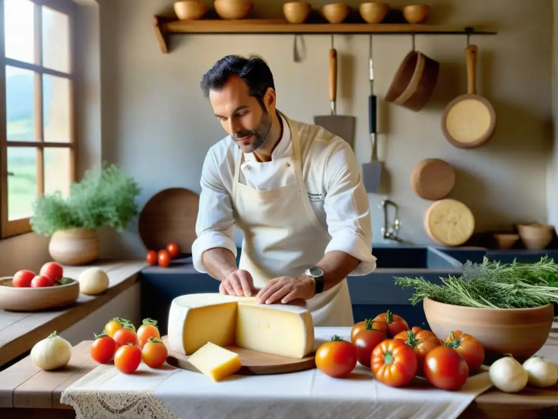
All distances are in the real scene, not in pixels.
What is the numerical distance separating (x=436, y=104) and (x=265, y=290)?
2.16 m

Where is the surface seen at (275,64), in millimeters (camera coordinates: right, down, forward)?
(-19, -787, 3387)

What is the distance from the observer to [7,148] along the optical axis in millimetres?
2730

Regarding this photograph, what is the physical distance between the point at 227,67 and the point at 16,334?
0.99 metres

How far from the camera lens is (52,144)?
3170mm

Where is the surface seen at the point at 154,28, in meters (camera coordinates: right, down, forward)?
(-0.65, -0.95, 3.27)

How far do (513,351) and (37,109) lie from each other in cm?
250

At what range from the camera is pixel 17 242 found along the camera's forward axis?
2787 mm

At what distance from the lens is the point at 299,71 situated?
3.39 meters

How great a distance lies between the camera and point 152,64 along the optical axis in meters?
3.42

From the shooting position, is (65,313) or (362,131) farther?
(362,131)

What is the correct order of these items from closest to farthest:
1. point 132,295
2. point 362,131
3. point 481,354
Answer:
point 481,354, point 132,295, point 362,131

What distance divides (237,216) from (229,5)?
150 cm

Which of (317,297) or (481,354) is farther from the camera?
(317,297)

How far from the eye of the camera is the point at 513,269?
154cm

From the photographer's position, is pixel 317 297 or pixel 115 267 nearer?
pixel 317 297

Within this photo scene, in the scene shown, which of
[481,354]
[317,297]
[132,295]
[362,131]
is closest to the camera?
[481,354]

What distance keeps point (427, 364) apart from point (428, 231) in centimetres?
212

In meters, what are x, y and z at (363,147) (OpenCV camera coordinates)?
(0.46, -0.34, 3.41)

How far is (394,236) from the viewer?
3.41 m

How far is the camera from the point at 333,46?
3361 mm

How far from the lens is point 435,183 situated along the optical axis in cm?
336

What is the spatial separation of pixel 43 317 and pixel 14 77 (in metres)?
1.29
